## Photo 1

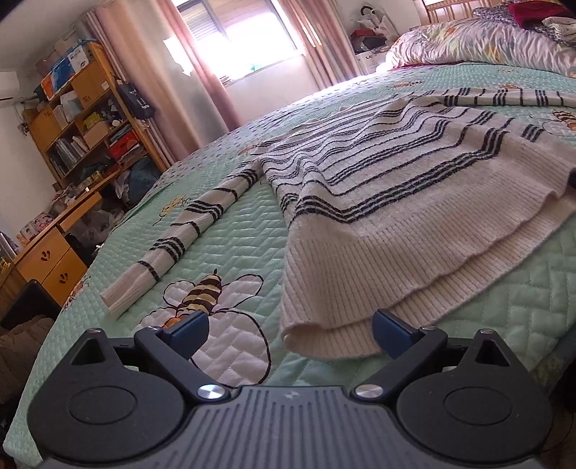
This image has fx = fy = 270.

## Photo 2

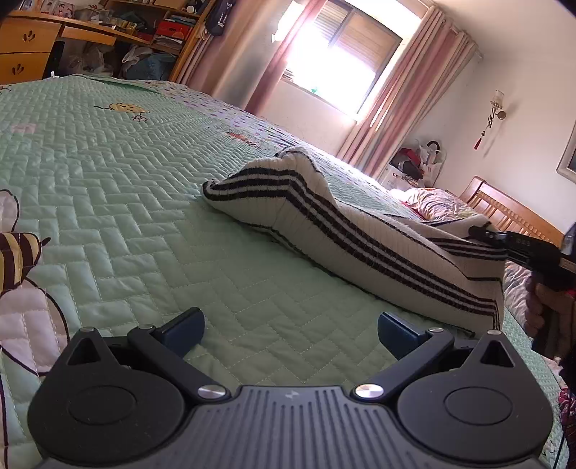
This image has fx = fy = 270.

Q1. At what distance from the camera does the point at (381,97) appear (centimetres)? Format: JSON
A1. {"answer_cm": 214}

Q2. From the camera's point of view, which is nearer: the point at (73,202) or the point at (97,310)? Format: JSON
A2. {"answer": "point at (97,310)"}

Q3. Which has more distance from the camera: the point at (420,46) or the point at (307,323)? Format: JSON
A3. {"answer": "point at (420,46)"}

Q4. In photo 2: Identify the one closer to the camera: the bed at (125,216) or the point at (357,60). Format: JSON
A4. {"answer": "bed at (125,216)"}

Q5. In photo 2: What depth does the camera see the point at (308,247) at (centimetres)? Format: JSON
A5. {"answer_cm": 24}

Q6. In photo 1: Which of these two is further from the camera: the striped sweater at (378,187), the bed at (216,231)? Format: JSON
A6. {"answer": "bed"}

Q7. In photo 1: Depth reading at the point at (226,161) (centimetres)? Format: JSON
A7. {"answer_cm": 80}

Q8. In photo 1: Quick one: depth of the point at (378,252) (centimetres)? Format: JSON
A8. {"answer_cm": 18}

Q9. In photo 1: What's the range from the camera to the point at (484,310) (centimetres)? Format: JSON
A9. {"answer_cm": 12}

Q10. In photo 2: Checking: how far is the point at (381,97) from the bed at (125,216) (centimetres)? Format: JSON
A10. {"answer_cm": 260}

